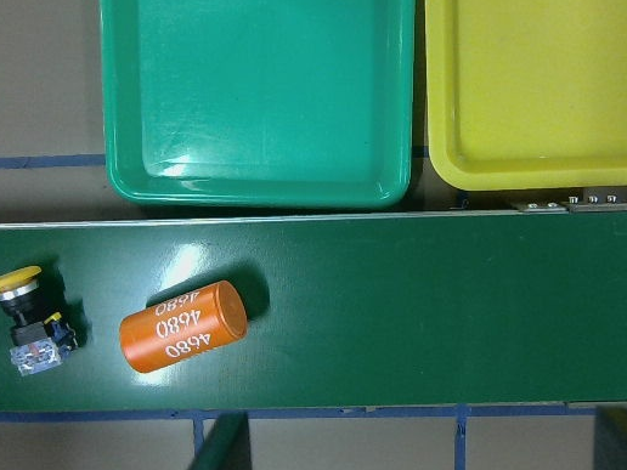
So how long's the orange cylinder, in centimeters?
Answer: Best guess, 9.2 cm.
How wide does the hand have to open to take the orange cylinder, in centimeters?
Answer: Close to 4.4 cm.
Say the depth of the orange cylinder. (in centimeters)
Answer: Around 40.7 cm.
